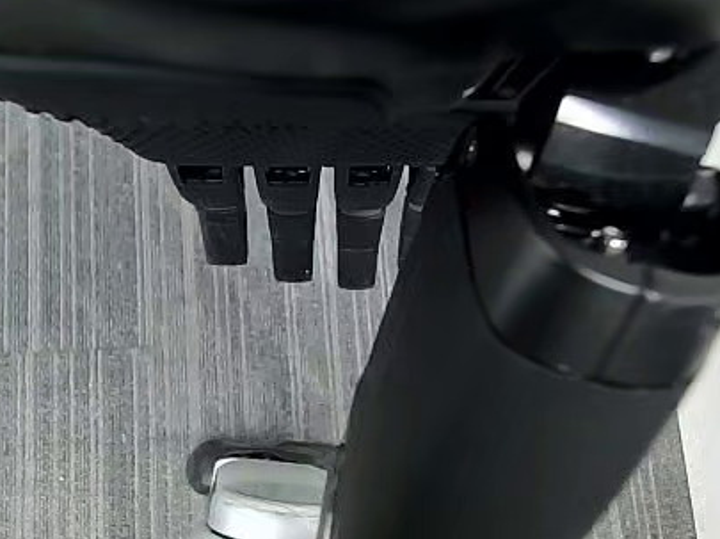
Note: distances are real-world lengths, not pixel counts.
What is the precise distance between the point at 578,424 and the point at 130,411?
1.838 ft

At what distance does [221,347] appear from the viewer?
1.873 ft

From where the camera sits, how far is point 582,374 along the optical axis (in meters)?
0.06

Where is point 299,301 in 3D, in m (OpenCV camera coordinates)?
(-0.067, 0.036, 0.594)

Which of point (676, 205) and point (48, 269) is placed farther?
point (48, 269)

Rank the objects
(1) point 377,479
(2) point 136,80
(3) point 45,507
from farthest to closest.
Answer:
(3) point 45,507 → (1) point 377,479 → (2) point 136,80

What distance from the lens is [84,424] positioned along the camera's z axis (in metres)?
0.54

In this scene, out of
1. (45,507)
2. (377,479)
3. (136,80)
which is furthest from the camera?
(45,507)

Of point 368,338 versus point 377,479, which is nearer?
point 377,479

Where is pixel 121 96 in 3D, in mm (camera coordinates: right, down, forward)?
(-30, -22, 66)

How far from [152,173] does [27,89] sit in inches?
21.79

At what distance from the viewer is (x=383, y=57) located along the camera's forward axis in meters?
0.06

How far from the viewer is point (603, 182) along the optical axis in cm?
6.3

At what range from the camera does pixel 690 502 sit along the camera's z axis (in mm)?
648

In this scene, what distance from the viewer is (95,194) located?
0.56 metres

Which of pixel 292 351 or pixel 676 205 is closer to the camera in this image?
pixel 676 205

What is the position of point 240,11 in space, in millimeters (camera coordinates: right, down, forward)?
(-12, -27, 56)

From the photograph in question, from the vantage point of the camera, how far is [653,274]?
0.06 meters

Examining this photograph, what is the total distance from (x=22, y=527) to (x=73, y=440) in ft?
0.30

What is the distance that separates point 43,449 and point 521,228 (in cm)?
60.3

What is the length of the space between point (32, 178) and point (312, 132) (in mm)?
587

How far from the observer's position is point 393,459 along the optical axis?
0.276 ft

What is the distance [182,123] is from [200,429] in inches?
21.16
